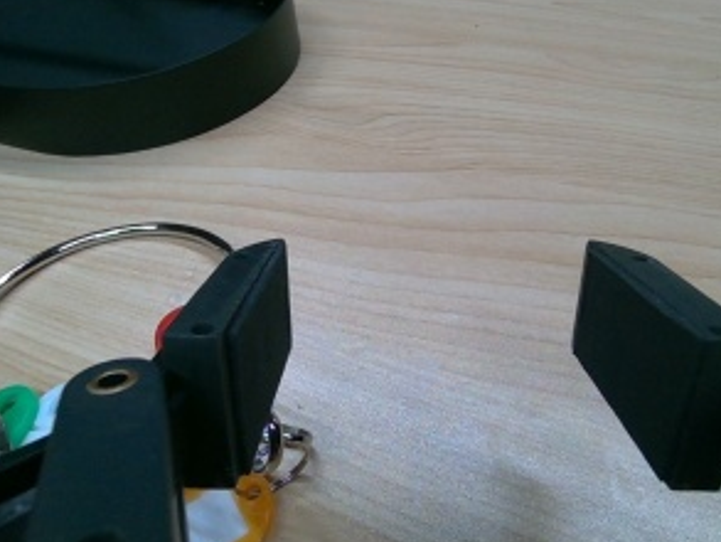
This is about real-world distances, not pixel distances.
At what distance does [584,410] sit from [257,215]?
121mm

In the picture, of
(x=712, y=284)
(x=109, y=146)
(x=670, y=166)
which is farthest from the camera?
(x=109, y=146)

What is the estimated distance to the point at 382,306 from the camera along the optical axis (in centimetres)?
15.8

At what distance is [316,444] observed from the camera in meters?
0.132

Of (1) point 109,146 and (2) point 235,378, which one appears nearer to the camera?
(2) point 235,378

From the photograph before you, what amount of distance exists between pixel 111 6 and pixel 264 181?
0.197 m

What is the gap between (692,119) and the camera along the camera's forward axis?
20.9 cm

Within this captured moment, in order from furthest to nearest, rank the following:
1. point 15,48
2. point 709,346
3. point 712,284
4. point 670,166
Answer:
point 15,48 > point 670,166 > point 712,284 > point 709,346

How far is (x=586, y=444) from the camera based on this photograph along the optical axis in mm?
126

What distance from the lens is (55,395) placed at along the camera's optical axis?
139 mm

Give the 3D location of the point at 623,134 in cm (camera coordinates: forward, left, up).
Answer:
(20.5, -10.5, 5.4)

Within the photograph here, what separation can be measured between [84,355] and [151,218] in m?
0.057

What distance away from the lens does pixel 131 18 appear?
0.302 metres

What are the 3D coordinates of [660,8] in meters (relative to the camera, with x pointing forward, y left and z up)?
(0.276, -0.163, 0.142)

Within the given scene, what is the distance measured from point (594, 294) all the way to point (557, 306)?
0.205 ft

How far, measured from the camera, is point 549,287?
0.519ft

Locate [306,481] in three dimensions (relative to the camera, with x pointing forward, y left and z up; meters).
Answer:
(0.126, 0.012, -0.049)

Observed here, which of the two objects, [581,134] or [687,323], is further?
[581,134]

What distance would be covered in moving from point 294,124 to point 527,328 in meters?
0.131

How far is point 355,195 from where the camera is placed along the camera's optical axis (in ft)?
0.628

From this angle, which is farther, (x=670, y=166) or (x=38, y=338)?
(x=670, y=166)

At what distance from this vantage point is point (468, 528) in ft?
0.383

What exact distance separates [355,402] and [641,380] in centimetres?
7.6
